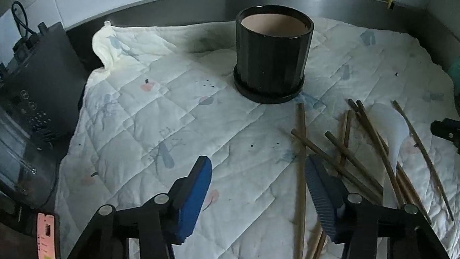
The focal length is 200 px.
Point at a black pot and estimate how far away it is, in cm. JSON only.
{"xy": [272, 55], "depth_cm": 24.0}
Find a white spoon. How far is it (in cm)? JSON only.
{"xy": [394, 137], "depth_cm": 24.8}
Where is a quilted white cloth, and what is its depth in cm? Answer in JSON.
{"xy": [158, 107], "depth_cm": 28.5}
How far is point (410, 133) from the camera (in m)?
0.266
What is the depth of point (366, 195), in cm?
20.7
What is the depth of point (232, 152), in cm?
24.5
